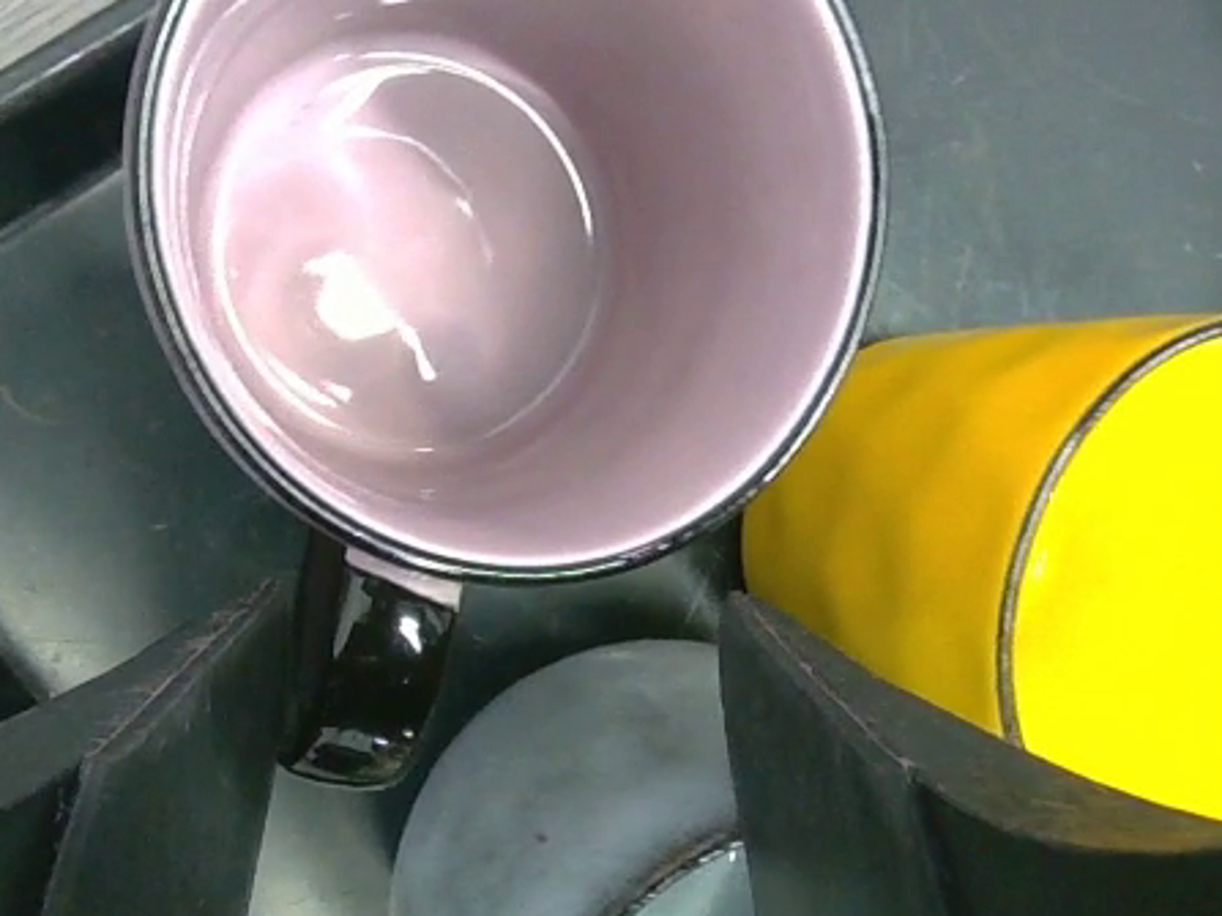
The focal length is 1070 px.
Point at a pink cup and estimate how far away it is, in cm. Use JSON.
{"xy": [507, 138], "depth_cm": 16.5}
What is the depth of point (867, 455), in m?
0.189
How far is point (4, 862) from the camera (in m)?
0.067
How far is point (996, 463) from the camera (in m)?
0.158
